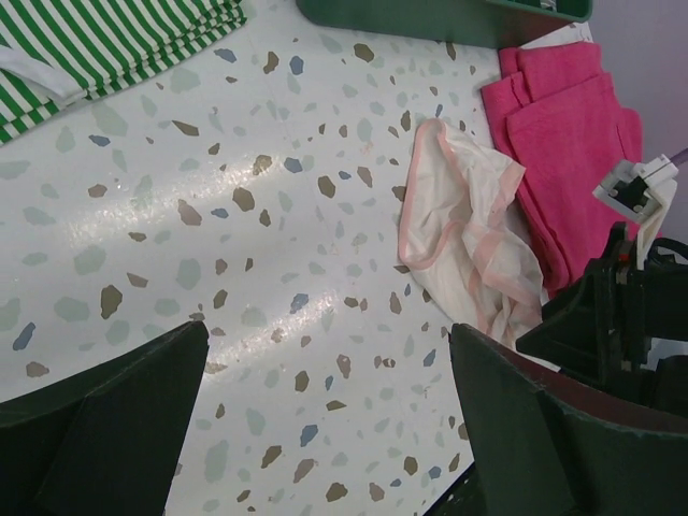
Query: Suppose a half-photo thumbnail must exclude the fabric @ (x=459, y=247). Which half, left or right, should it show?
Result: left
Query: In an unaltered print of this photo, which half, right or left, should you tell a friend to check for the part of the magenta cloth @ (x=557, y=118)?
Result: right
